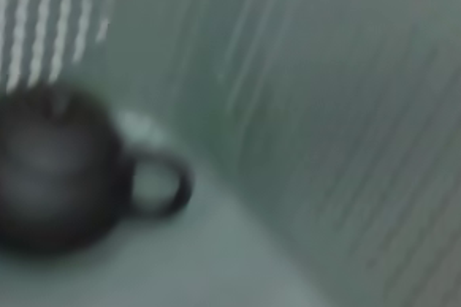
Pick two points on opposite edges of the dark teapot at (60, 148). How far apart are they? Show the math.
Real span ≈ 6.8 cm
Edges: (44, 85), (85, 245)
Span in pixels = √((85 - 44)² + (245 - 85)²) = 165 px
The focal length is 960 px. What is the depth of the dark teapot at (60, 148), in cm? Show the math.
Distance = focal length · real span / span in pixels = 960 · 6.8 / 165 = 39.6 cm
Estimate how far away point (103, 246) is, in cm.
41.4
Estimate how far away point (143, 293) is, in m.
0.40
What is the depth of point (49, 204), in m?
0.38
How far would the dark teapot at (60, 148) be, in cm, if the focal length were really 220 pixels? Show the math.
Distance = focal length · real span / span in pixels = 220 · 6.8 / 165 = 9.1 cm
